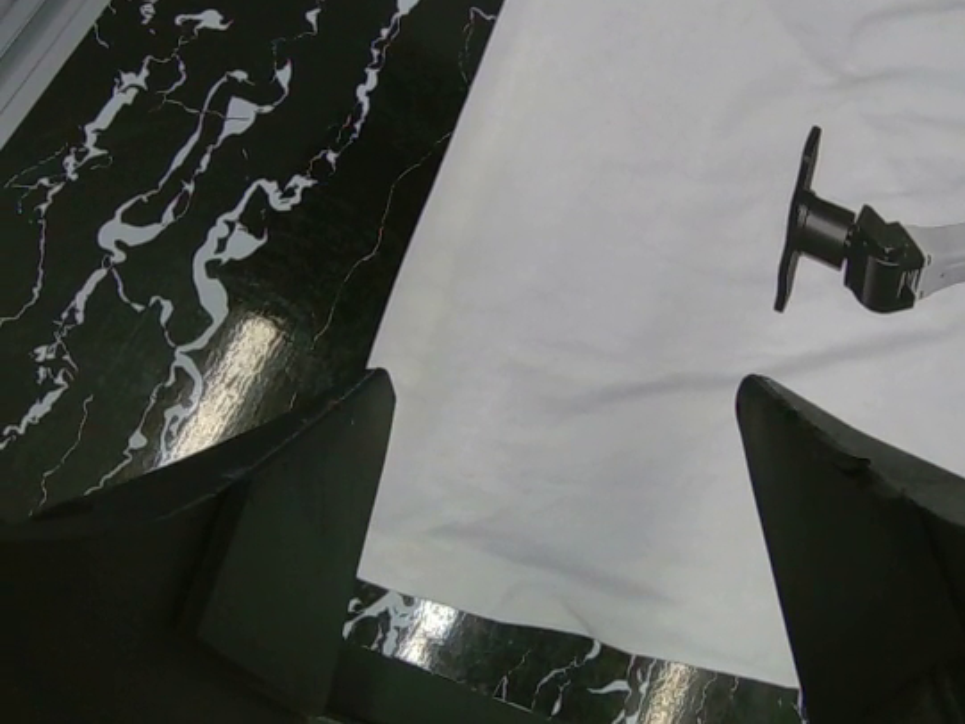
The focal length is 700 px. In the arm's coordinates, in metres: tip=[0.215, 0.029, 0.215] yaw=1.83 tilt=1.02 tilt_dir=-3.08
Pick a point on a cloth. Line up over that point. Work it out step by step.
Cloth: at (580, 318)
Going straight down, the gripper lands at: (444, 388)
Gap right in the image ≈ 0.070 m
Gap up in the image ≈ 0.037 m
Image right, in the arm's axes = (cos(yaw), sin(yaw)) = (cos(1.83), sin(1.83)) = (-0.256, 0.967)
Image up, in the arm's axes = (-sin(yaw), cos(yaw)) = (-0.967, -0.256)
Move = gap right × image right + gap up × image up = 0.070 × (-0.256, 0.967) + 0.037 × (-0.967, -0.256) = (-0.054, 0.058) m
New position = tip + move = (0.215, 0.029) + (-0.054, 0.058) = (0.161, 0.087) m
Distance to move = √((-0.054)² + 0.058²) = 0.079 m
Lined up already (within 0.02 m)? 0.079 ≥ 0.02, so no
